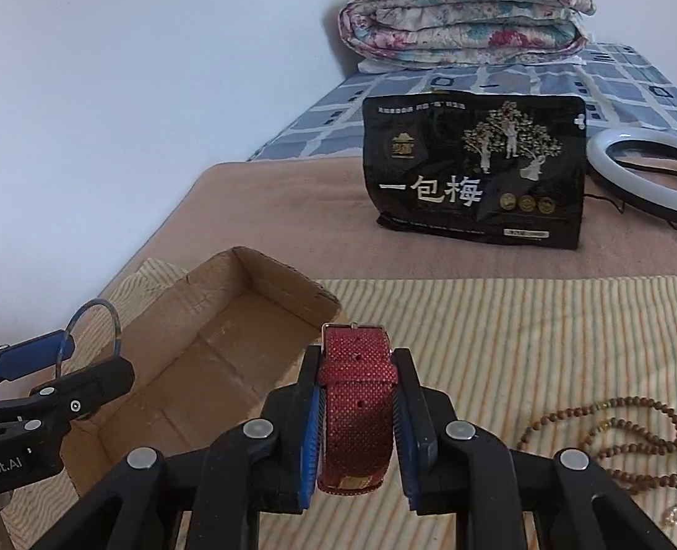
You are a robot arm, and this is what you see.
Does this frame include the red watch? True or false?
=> True.
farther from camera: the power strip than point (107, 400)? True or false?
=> No power strip visible.
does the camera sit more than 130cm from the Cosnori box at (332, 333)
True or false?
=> Cosnori box not visible.
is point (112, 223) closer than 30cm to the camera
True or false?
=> False.
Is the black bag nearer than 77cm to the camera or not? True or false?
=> True.
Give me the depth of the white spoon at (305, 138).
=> Not in the image.
